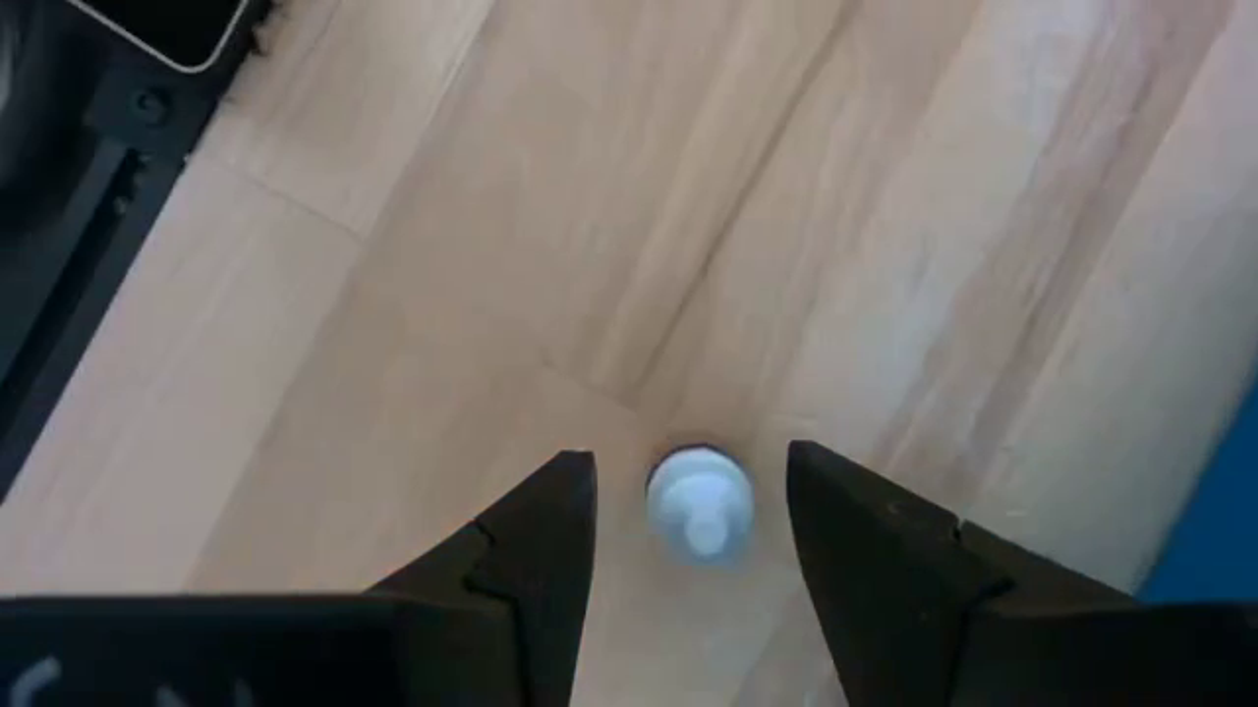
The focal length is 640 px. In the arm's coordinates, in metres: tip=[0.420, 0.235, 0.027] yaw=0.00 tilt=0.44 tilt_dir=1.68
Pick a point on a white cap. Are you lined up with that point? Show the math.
White cap: at (700, 499)
Going straight down, the gripper lands at: (689, 457)
Gap right in the image ≈ 0.002 m
Gap up in the image ≈ -0.007 m
Image right, in the arm's axes = (cos(yaw), sin(yaw)) = (cos(0.00), sin(0.00)) = (1.000, 0.000)
Image up, in the arm's axes = (-sin(yaw), cos(yaw)) = (0.000, 1.000)
Move = gap right * image right + gap up * image up = 0.002 * (1.000, 0.000) + (-0.007) * (0.000, 1.000) = (0.002, -0.007) m
New position = tip + move = (0.420, 0.235) + (0.002, -0.007) = (0.422, 0.228) m
Distance to move = sqrt(0.002^2 + (-0.007)^2) = 0.007 m
Lined up (within 0.02 m)? 0.007 < 0.02, so yes
